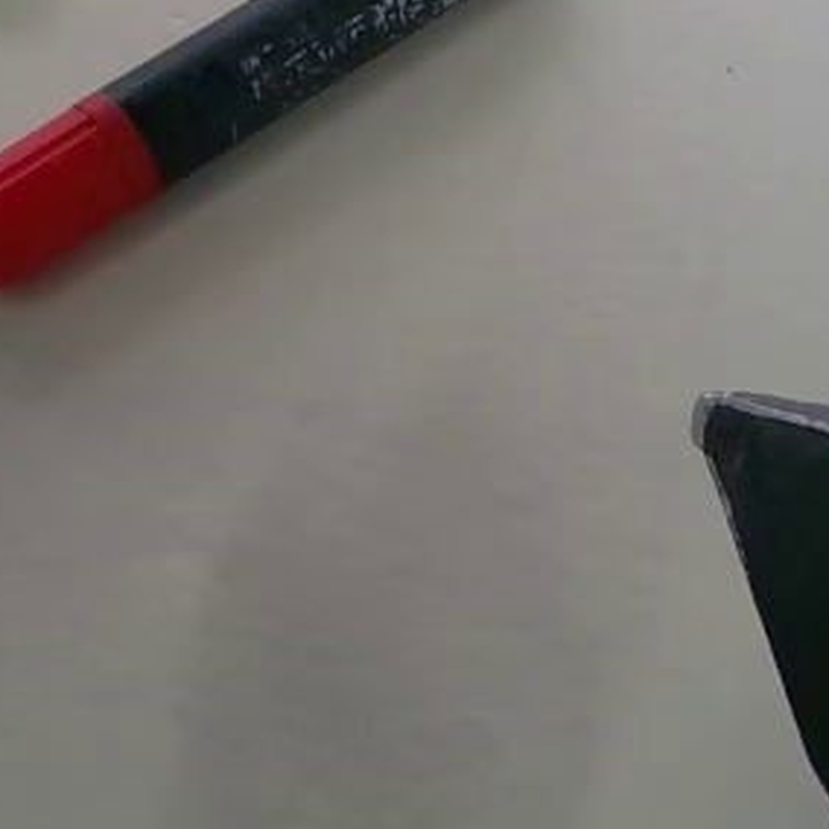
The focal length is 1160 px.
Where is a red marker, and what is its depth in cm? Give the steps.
Pixel: (296, 39)
Edge pixels: (225, 16), (284, 109)
Apparent size = √((284 - 225)² + (109 - 16)²) = 110 px
True size ≈ 1.6 cm
Depth = focal length × true size / apparent size = 1160 × 1.6 / 110 = 16.9 cm
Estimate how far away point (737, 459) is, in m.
0.09
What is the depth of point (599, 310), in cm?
15.1
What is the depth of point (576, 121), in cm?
16.9
